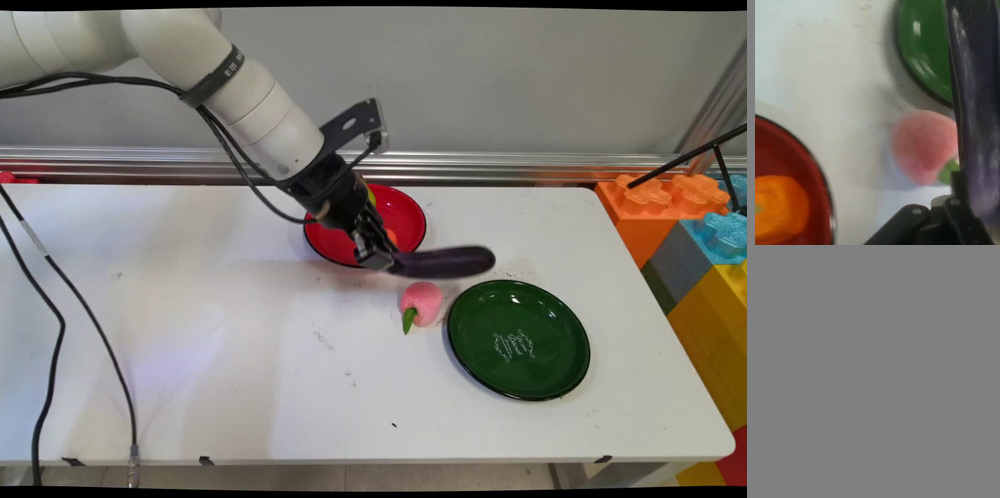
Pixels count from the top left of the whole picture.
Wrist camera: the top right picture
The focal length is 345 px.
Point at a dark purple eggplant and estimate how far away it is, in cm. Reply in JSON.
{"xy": [980, 107], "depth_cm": 17.5}
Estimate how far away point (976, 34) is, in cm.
17.3
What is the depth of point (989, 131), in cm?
17.5
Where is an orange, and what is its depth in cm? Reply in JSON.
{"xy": [771, 209], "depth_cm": 29.2}
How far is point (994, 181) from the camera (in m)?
0.173
